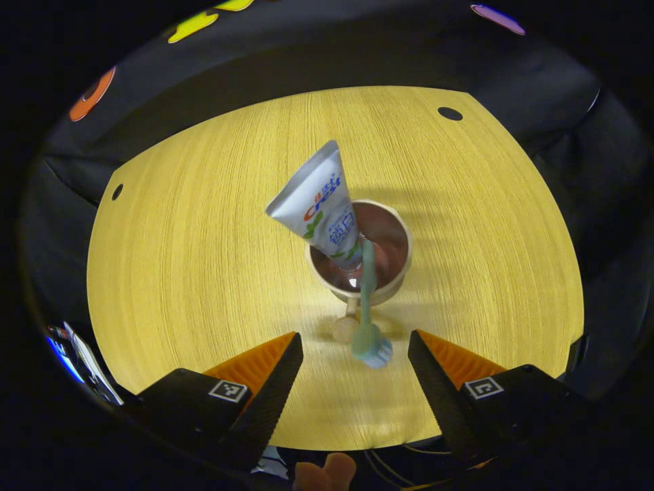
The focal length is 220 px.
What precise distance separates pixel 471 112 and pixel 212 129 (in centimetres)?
56.6

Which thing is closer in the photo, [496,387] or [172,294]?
[496,387]

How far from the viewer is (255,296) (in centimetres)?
26.7

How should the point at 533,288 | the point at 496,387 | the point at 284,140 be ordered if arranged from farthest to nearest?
the point at 284,140, the point at 533,288, the point at 496,387

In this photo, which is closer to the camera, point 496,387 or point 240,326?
point 496,387

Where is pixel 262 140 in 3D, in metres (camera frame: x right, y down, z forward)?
(-0.119, -0.207, 0.332)

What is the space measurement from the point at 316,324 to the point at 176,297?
9.33 inches

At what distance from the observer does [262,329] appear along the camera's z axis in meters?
0.25

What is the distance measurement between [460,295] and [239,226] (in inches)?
12.40

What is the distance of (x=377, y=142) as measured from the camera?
0.30 metres

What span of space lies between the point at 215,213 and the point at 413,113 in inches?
15.62

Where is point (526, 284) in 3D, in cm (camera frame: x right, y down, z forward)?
(29.2, 6.5, 21.5)

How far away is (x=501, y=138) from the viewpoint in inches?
11.09

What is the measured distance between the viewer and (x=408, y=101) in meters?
0.33

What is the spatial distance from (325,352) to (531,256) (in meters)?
0.34

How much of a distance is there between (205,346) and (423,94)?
670mm

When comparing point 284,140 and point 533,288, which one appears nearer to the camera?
point 533,288

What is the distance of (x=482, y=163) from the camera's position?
271mm

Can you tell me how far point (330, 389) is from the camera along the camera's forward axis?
0.22m

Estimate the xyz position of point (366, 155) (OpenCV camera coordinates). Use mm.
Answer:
(54, -151, 294)

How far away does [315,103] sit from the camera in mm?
349

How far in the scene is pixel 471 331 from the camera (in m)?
0.21

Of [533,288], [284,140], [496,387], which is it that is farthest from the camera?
[284,140]
